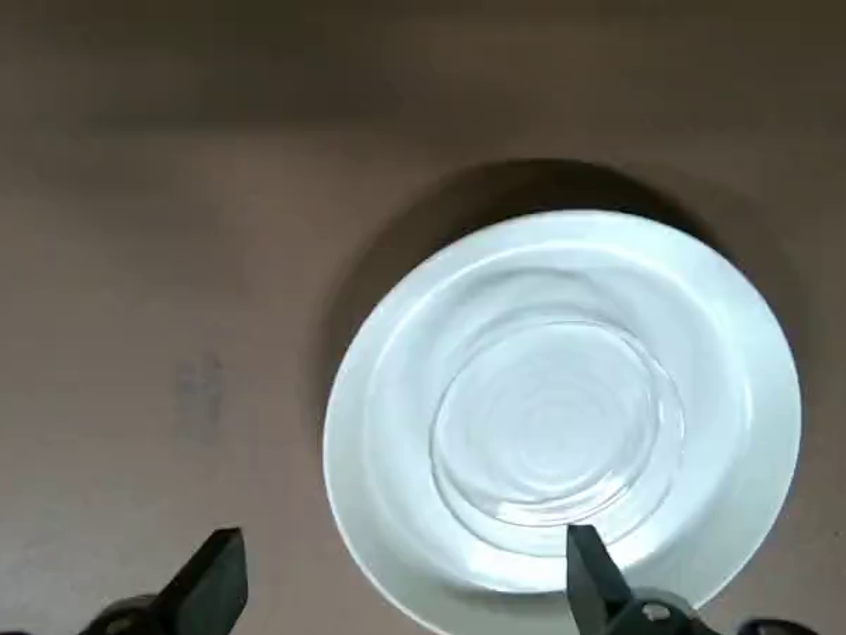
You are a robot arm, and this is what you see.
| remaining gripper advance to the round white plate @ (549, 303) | 6.4 cm |
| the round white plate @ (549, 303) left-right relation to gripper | right |
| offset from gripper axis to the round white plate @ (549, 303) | 5.0 cm to the right, 6.2 cm up |
